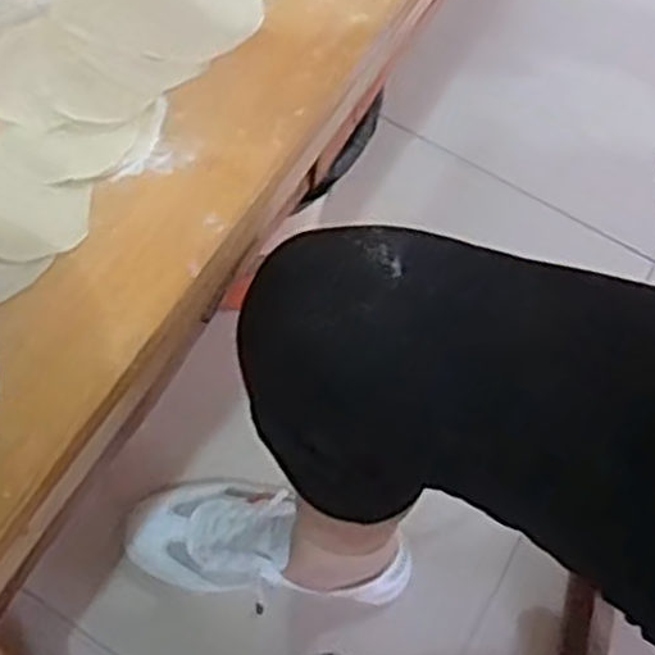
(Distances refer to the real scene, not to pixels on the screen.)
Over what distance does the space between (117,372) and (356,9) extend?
208 millimetres

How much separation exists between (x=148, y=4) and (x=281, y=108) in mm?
81

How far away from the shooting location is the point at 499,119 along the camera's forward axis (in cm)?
101.4

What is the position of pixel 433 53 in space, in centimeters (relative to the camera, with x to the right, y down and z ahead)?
(12.0, -30.9, 102.2)

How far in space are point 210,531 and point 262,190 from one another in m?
0.45

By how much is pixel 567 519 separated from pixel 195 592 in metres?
0.39

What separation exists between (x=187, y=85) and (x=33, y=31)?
75mm

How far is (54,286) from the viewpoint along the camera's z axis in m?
0.37

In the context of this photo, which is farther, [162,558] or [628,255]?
[628,255]

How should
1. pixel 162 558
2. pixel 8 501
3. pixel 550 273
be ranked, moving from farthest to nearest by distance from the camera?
pixel 162 558
pixel 550 273
pixel 8 501

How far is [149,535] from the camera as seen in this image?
77.3 cm

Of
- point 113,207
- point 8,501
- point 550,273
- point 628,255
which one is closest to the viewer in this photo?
point 8,501

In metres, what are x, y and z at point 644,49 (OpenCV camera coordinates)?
(0.350, -0.309, 1.017)

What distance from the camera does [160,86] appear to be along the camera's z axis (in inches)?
15.88

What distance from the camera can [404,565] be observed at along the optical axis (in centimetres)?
79.3

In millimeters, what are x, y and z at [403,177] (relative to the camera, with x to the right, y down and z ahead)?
(79, -158, 961)

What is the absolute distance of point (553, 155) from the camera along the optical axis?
1004mm

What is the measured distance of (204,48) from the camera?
415 mm

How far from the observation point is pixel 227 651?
0.79 metres

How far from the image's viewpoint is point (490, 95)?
1.02 meters

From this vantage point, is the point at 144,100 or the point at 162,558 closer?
the point at 144,100

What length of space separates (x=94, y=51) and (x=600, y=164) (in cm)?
72.4

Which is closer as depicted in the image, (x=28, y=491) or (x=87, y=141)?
(x=28, y=491)
